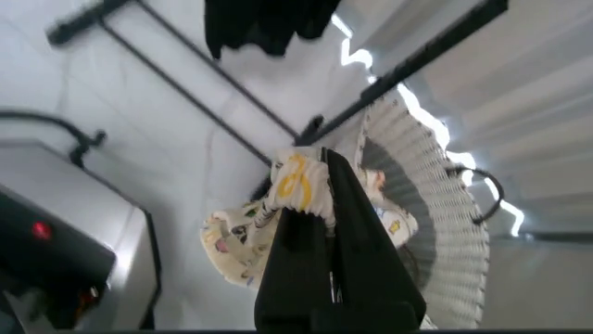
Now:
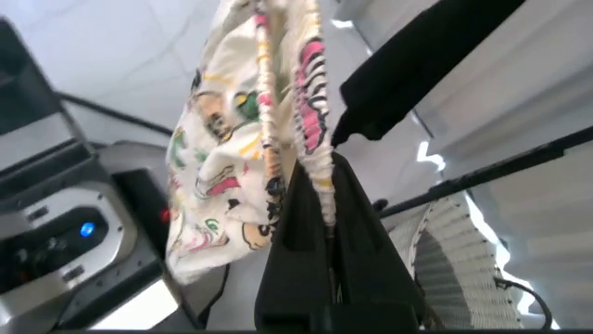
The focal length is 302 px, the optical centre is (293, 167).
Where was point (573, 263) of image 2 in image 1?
[505, 125]
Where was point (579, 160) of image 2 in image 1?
[501, 18]
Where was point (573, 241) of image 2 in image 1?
[503, 104]
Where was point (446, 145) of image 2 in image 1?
[368, 37]
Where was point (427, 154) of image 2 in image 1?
[350, 53]
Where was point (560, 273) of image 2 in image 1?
[494, 137]
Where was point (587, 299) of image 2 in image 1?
[519, 152]
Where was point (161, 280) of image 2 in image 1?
out of view
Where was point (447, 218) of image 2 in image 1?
[386, 121]
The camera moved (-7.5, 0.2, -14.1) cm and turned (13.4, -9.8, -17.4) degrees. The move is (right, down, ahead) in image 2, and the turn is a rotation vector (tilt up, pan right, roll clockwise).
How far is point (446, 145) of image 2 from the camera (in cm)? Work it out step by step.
Same point in image 1: (368, 37)
Lens distortion: small
With the camera's turn undone = (368, 37) rotated by (-13.4, 9.8, 17.4) degrees = (445, 143)
Shift in y = 143 - 145 = -2 px, too small to triangulate
Estimated depth ~ 133.6 cm
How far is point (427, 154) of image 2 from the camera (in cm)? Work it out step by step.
Same point in image 1: (350, 53)
Lens distortion: small
With the camera's turn undone = (350, 53) rotated by (-13.4, 9.8, 17.4) degrees = (422, 153)
Shift in x = 422 - 427 = -5 px, too small to triangulate
Estimated depth ~ 140.8 cm
